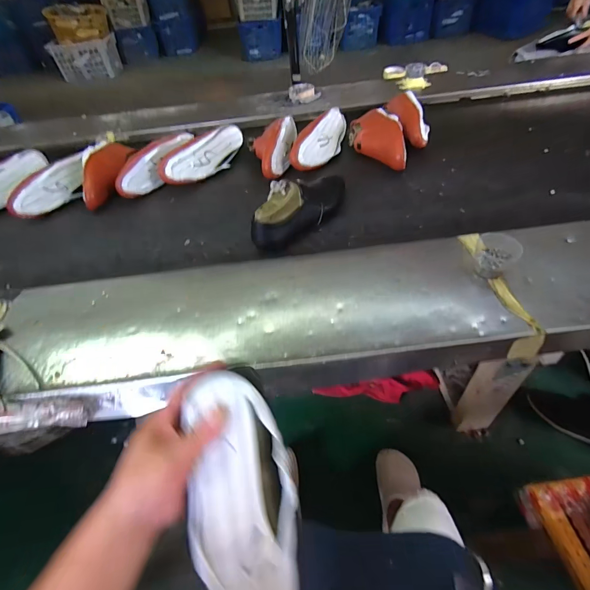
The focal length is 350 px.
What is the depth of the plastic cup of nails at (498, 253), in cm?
57.0
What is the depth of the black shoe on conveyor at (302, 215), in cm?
73.9
